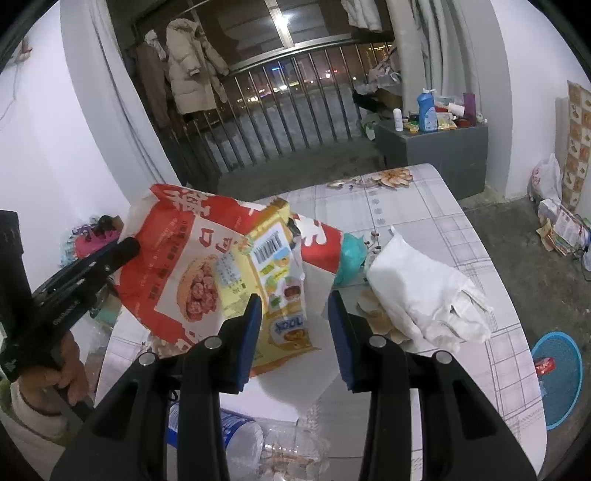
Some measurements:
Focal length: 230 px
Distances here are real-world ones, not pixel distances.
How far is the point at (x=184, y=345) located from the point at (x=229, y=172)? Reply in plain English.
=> Close to 257.3 centimeters.
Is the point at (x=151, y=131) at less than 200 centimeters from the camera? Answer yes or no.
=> yes
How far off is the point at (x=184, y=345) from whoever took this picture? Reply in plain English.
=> 19.6 centimeters or so.
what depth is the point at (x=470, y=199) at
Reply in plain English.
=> Roughly 95.4 centimeters.
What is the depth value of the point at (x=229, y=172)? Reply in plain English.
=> Estimated at 250.4 centimeters.
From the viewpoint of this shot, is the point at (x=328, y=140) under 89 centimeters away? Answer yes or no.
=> no
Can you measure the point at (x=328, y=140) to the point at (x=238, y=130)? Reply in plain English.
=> Just about 95.8 centimeters.
